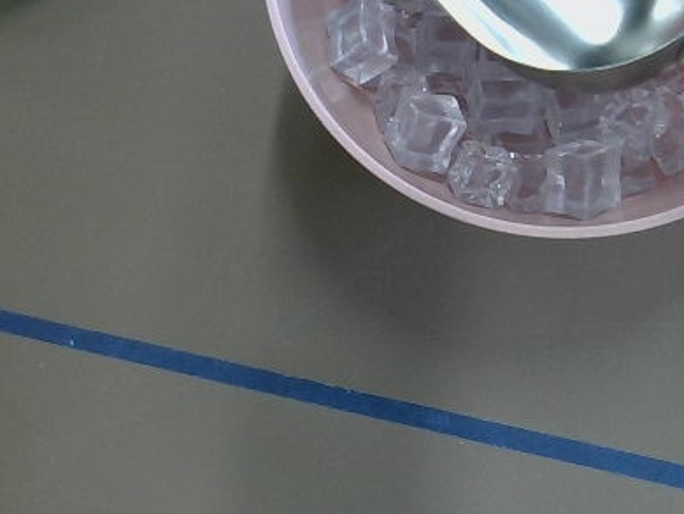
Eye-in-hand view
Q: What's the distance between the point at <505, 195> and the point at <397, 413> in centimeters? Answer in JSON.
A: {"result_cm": 10.9}
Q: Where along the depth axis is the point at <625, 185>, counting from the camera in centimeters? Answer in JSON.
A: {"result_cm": 28.8}
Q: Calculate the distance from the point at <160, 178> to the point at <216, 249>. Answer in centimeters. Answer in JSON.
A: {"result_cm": 4.1}
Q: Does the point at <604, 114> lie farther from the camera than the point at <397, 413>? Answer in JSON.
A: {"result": false}
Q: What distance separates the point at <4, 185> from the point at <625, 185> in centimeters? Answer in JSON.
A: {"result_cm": 27.2}
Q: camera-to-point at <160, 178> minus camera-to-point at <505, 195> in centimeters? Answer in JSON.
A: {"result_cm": 7.2}
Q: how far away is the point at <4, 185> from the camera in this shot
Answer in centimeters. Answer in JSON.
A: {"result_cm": 38.2}
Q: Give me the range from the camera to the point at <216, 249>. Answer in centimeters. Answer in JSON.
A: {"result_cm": 36.5}
